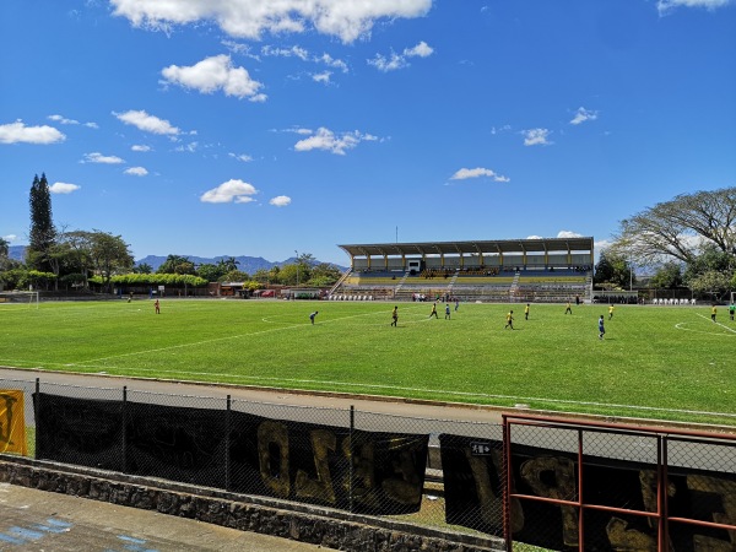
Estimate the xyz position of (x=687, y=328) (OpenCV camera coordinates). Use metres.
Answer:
(21.71, 3.54, 36.34)

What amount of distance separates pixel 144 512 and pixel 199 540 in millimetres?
1601

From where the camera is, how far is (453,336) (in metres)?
32.1

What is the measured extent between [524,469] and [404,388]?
10.5 m

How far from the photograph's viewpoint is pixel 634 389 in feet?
55.1

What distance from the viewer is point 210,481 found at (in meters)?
8.90

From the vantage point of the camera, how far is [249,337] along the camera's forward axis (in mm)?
32750

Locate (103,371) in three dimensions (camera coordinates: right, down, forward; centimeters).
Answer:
(-1047, 377, 2119)

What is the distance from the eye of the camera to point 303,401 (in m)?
15.7

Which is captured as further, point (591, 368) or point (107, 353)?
point (107, 353)

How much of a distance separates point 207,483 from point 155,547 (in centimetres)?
127

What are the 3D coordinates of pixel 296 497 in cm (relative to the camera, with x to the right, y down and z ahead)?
(-112, 346, 835)

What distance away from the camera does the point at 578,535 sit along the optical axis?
6.57m

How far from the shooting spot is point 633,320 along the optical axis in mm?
43281

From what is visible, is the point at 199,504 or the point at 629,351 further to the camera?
the point at 629,351

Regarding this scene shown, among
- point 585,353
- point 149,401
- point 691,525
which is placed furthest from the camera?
point 585,353

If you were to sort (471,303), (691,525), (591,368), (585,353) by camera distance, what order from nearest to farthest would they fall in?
(691,525) → (591,368) → (585,353) → (471,303)

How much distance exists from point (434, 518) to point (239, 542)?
117 inches

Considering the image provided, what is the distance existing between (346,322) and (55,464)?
33901 mm

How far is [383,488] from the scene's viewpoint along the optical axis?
25.7 feet

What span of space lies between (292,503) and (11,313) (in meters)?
61.1

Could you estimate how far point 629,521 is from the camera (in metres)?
6.31

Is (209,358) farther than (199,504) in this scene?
Yes
